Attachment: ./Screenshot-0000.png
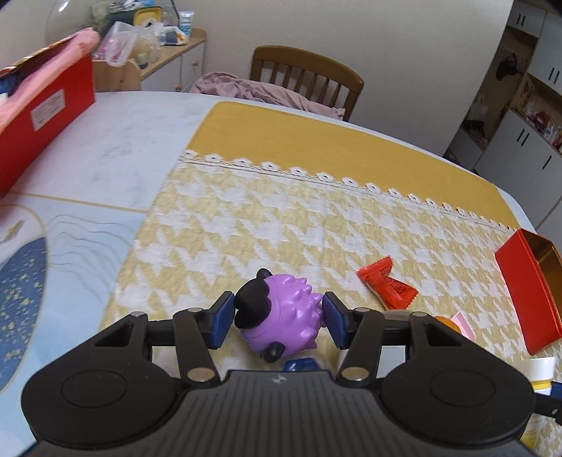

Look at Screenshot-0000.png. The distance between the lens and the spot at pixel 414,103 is 101.8 centimetres.
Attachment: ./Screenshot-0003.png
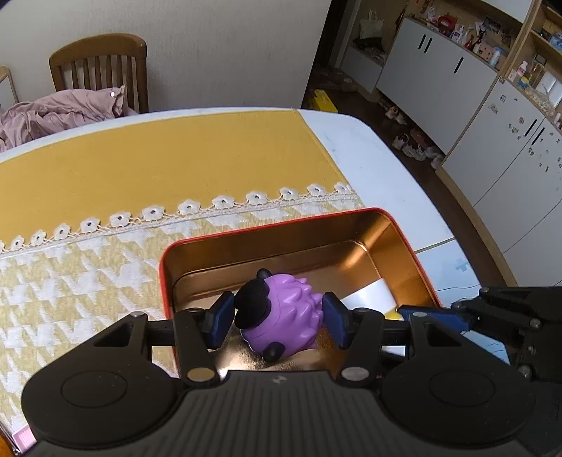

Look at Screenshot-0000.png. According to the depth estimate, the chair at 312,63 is 84.4 centimetres from the camera.
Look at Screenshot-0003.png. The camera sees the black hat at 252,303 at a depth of 13.7 centimetres.
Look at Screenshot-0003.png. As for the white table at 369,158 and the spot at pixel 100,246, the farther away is the white table at 369,158.
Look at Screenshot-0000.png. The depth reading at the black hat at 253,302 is 13.4 centimetres.
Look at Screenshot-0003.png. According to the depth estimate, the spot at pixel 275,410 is 4.7 centimetres from the camera.
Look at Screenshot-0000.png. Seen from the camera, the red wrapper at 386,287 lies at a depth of 21.6 centimetres.
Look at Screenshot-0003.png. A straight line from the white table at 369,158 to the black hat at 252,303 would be 30.9 centimetres long.
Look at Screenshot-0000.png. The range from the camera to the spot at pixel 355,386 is 5.6 centimetres.
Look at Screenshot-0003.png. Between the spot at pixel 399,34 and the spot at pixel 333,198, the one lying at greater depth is the spot at pixel 399,34.
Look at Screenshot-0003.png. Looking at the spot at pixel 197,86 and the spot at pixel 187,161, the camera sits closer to the spot at pixel 187,161.
